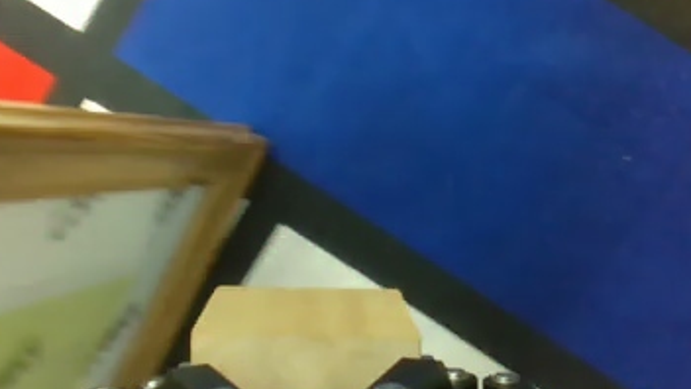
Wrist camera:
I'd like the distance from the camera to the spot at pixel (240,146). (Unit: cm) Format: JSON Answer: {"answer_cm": 41.9}
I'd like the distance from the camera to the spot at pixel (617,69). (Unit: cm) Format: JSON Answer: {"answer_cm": 44.3}
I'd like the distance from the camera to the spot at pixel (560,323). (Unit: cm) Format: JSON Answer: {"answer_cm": 46.7}
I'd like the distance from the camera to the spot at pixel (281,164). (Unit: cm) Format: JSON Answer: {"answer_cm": 45.7}
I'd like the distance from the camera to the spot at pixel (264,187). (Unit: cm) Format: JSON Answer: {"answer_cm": 45.9}
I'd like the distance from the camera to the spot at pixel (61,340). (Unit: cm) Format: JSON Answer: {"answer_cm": 37.0}
